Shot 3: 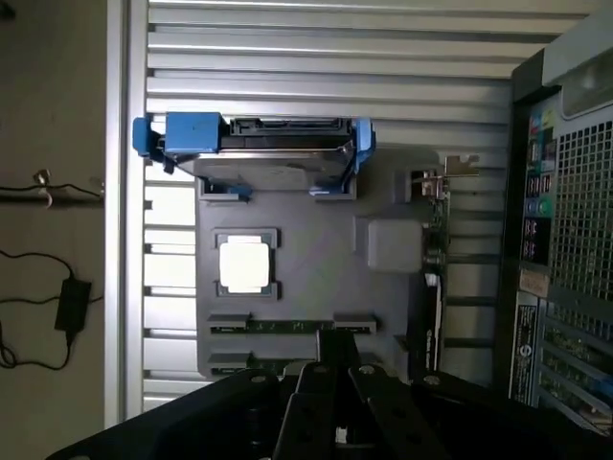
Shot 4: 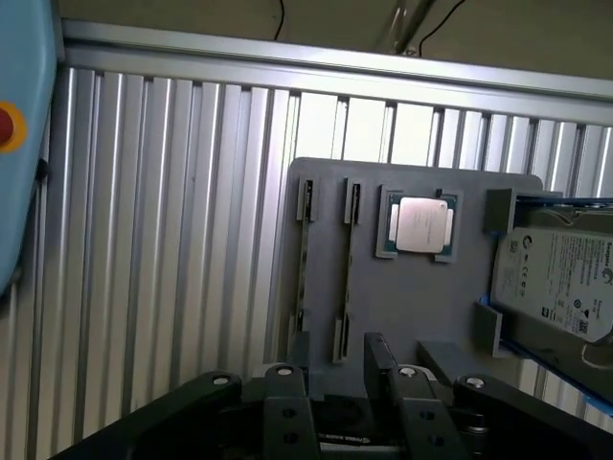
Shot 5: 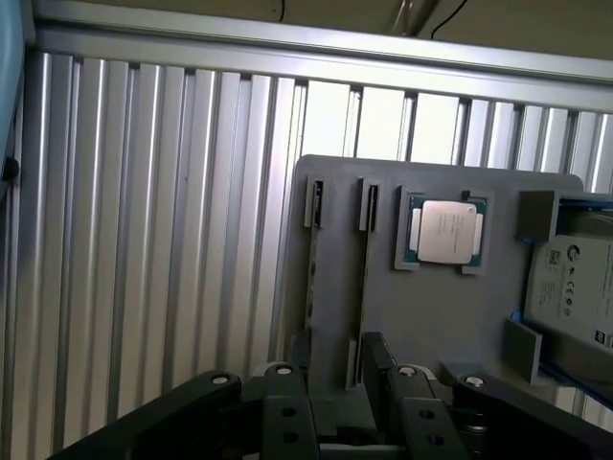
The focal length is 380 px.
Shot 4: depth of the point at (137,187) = 31 centimetres
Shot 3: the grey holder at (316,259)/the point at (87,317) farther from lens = the point at (87,317)
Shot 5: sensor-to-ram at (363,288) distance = 27 centimetres
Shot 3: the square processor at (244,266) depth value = 32 centimetres
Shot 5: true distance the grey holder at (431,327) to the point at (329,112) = 17 centimetres
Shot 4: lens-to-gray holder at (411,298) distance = 31 centimetres
